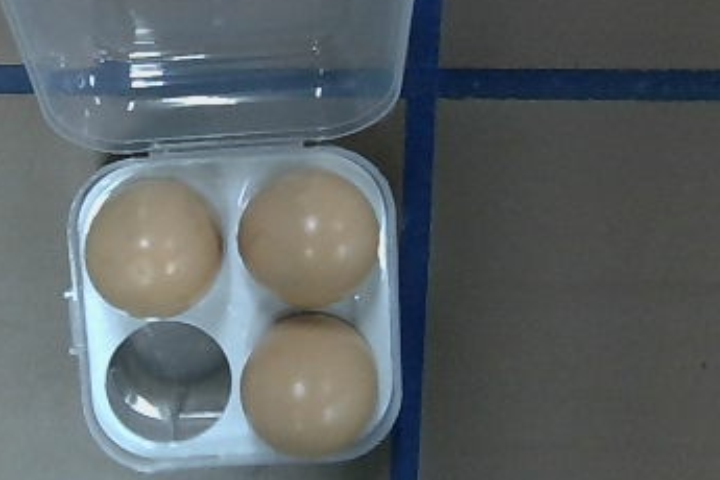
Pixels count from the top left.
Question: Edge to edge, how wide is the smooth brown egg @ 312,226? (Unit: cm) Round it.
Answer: 4 centimetres.

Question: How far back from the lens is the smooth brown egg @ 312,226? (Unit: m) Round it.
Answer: 0.27 metres.

